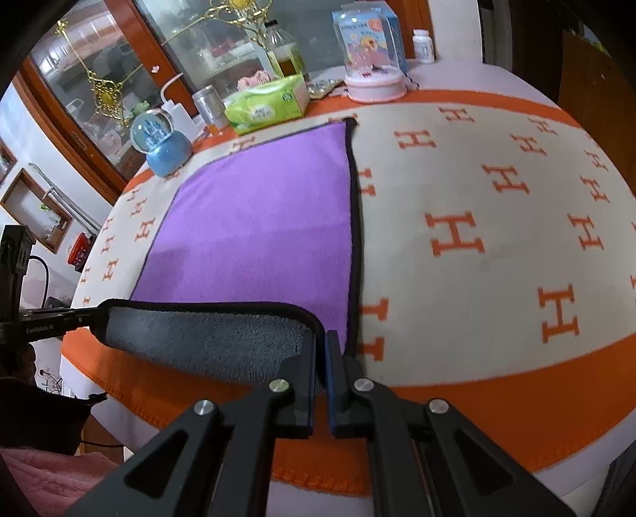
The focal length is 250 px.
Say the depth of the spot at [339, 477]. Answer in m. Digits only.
0.119
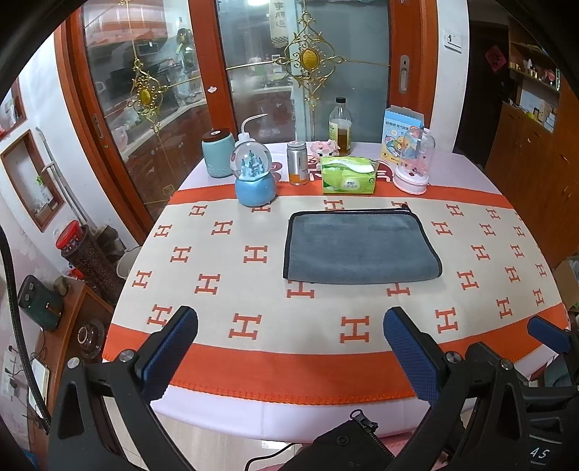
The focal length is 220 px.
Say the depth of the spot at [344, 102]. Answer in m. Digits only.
0.562
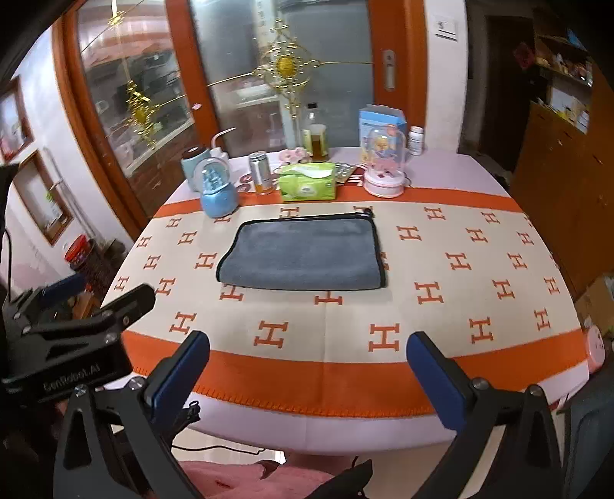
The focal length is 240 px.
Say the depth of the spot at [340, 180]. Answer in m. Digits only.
0.612
